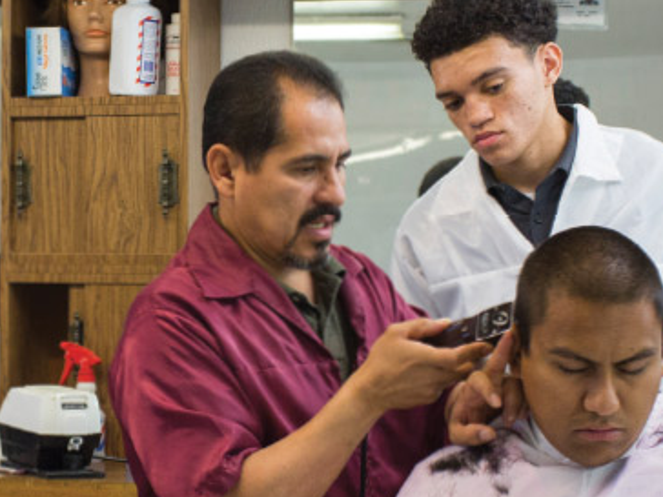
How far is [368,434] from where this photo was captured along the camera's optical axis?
1923 mm

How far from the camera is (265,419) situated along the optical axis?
1.79 meters

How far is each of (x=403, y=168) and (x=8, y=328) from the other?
3.09ft

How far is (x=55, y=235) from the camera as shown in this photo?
3037 millimetres

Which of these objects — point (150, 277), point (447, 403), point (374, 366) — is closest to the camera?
point (374, 366)

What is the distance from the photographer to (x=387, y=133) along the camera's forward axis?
3323 millimetres

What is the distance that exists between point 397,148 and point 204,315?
1591mm

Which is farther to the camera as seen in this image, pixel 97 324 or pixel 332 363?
pixel 97 324

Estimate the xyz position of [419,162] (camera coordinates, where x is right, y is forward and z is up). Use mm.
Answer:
(192, 3320, 189)

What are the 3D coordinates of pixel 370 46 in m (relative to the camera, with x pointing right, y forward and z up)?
(0.08, 3.33, 0.45)

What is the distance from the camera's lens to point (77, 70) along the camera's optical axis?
312 cm

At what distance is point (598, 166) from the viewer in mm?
2431

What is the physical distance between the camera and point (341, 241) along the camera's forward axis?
11.1ft

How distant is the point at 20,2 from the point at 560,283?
67.9 inches

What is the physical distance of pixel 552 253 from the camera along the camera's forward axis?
5.83 feet

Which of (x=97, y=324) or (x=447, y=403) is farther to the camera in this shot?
(x=97, y=324)

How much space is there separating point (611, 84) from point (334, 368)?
1.57m

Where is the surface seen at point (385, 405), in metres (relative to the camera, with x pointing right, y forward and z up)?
(0.06, 1.64, -0.17)

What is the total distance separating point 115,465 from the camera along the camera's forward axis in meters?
2.82

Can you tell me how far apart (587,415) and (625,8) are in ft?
5.41

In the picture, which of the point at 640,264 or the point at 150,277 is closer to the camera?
the point at 640,264

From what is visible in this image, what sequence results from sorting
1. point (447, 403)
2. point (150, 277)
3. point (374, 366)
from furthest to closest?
1. point (150, 277)
2. point (447, 403)
3. point (374, 366)

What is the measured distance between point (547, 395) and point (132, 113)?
143 centimetres
